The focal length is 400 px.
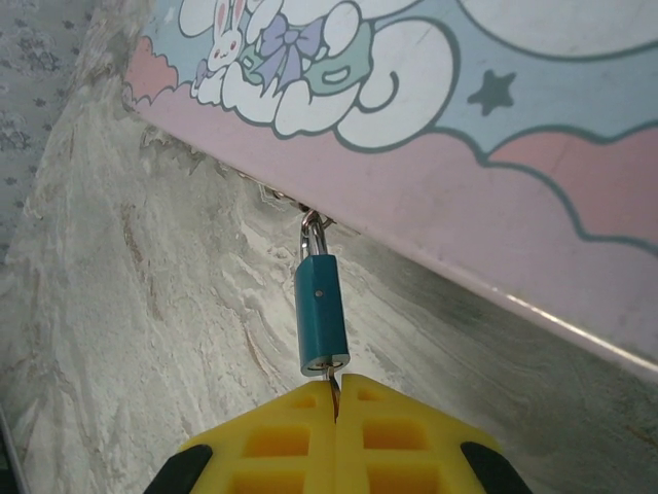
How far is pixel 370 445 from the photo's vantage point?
0.236 ft

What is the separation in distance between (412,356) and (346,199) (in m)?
0.082

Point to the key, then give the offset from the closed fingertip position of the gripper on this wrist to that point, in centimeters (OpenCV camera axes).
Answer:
(330, 382), offset (-0.1, -0.6, -0.6)

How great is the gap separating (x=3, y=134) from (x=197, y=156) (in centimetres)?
46.5

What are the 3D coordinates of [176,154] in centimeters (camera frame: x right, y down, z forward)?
(-10.3, -6.2, 26.7)

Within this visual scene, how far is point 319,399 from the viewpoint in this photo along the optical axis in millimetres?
80

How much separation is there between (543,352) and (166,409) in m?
0.182

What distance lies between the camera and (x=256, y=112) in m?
0.081

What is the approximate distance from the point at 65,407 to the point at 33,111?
1.499 ft

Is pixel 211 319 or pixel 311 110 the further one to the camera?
pixel 211 319

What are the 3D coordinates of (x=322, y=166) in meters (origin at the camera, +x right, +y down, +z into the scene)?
(-0.001, -0.013, 0.065)

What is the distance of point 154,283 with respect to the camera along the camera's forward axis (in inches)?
9.65

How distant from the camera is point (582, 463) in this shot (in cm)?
9.4

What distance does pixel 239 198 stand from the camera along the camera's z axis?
209 mm

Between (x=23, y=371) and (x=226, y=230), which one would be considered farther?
(x=23, y=371)

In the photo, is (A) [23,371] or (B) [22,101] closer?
(A) [23,371]

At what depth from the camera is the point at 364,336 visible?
0.461 feet

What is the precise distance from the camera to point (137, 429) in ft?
0.718
